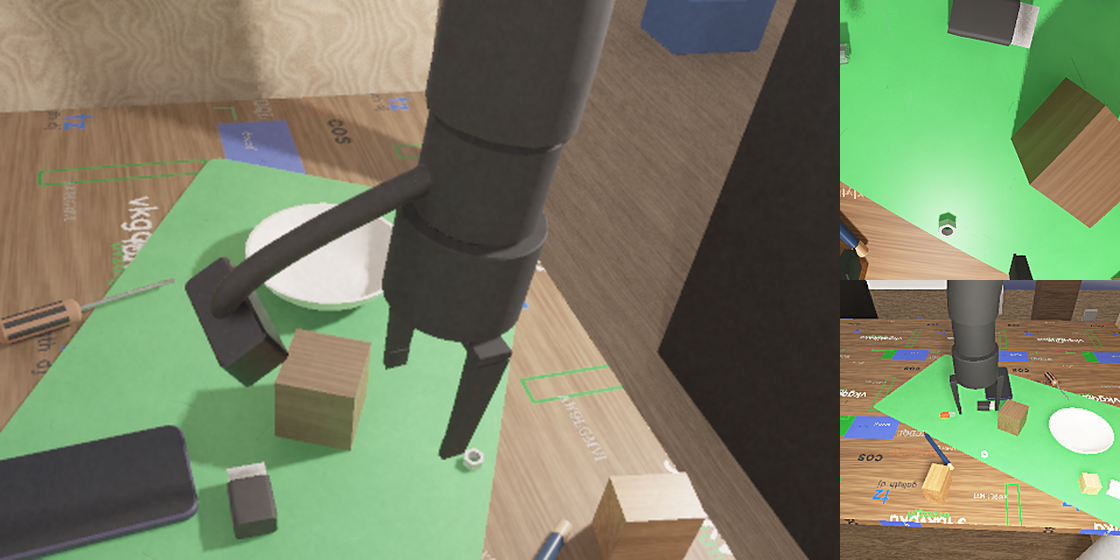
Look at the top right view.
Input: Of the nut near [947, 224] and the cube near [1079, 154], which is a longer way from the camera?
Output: The nut is the more distant one.
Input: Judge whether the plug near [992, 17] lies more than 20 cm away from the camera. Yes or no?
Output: no
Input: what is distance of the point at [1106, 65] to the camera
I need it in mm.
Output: Approximately 177 mm.
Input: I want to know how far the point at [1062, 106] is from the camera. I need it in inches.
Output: Close to 6.4 in.
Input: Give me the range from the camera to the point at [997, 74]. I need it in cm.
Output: About 17.5 cm from the camera.
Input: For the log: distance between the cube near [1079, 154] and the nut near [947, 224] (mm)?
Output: roughly 118 mm
